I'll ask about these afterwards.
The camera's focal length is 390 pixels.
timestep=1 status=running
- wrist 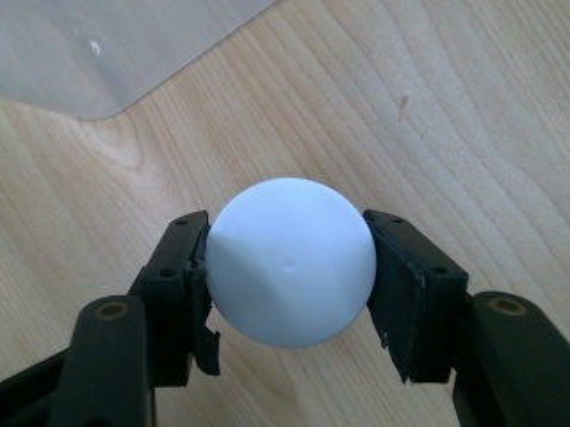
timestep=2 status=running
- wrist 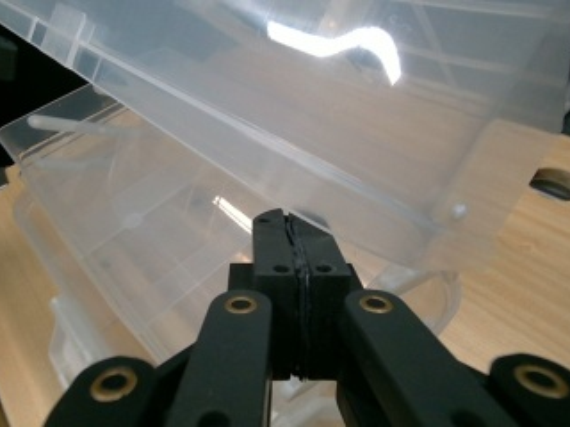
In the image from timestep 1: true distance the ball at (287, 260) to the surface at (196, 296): 2 cm
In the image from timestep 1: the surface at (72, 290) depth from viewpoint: 16 cm
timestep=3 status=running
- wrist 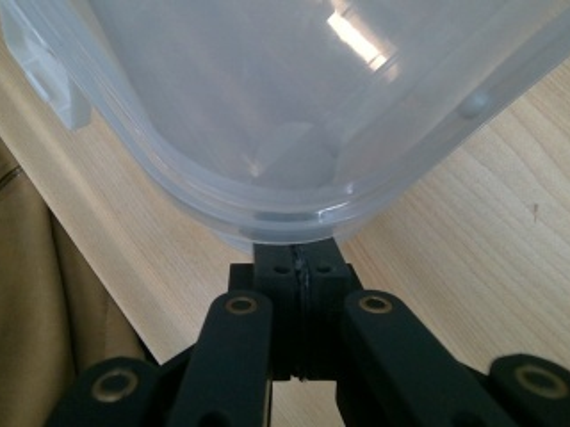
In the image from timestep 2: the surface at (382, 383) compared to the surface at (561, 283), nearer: the surface at (382, 383)
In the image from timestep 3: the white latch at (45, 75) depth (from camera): 19 cm
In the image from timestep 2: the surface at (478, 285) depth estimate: 34 cm
